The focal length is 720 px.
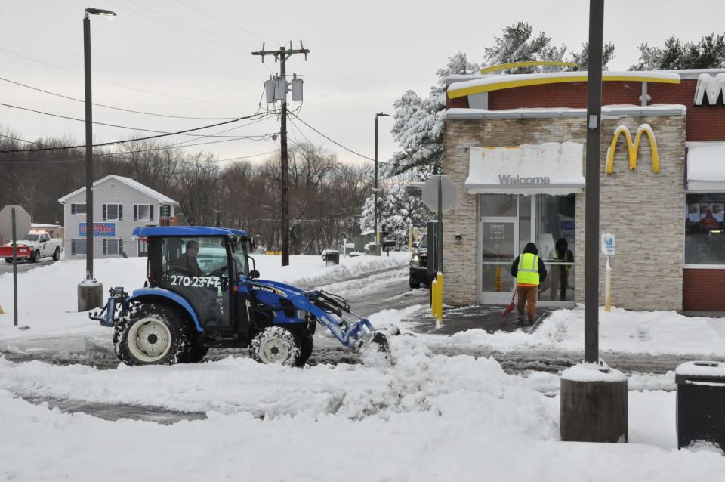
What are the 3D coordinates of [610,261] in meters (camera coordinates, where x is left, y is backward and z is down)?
(-6.04, -17.44, 0.49)

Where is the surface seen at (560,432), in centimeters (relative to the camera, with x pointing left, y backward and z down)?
(-178, -644, 172)

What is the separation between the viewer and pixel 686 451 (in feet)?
19.0

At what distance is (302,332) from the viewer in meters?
10.2

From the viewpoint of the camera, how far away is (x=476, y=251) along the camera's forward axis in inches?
712

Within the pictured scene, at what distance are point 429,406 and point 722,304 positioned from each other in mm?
12467

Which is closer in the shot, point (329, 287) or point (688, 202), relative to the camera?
point (688, 202)

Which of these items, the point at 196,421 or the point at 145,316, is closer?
the point at 196,421

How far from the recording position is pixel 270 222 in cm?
7781

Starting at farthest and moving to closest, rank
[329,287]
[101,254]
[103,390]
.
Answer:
[101,254] → [329,287] → [103,390]

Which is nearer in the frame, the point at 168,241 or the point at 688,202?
the point at 168,241

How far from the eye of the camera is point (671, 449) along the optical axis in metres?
6.19

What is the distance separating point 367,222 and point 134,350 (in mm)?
53447

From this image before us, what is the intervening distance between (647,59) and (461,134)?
1320 inches

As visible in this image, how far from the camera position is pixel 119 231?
221 ft

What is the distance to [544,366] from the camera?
10594 mm

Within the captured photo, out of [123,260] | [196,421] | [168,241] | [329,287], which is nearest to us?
[196,421]

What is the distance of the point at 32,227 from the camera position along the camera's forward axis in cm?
6794

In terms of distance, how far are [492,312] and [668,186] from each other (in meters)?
5.18

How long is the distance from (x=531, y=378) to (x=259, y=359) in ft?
11.9

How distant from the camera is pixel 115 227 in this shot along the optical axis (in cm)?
6706

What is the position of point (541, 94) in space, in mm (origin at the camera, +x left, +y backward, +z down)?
(-4550, -18172, -3726)

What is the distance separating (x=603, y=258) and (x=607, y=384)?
12196 mm
